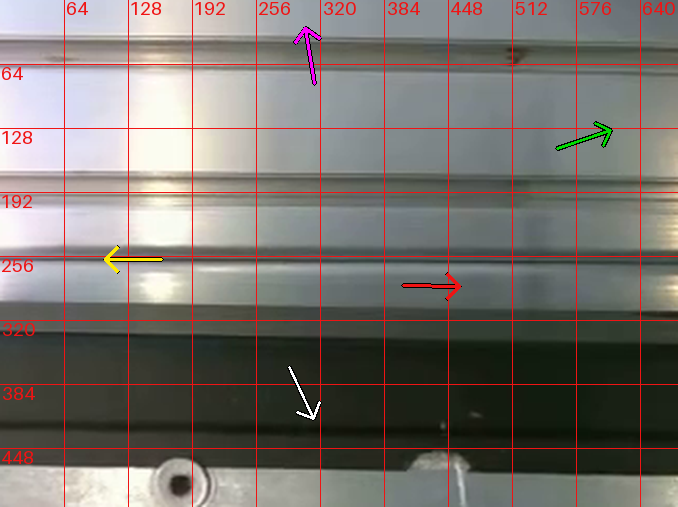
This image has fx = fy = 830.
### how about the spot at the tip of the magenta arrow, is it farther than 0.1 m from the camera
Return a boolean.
True

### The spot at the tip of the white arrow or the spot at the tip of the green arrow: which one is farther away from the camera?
spot at the tip of the green arrow

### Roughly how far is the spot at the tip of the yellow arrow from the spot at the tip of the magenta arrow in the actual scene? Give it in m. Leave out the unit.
0.094

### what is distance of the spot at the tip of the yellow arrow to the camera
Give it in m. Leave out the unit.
0.260

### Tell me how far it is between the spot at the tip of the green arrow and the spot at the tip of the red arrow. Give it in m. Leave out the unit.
0.067

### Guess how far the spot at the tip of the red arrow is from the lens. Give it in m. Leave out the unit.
0.258

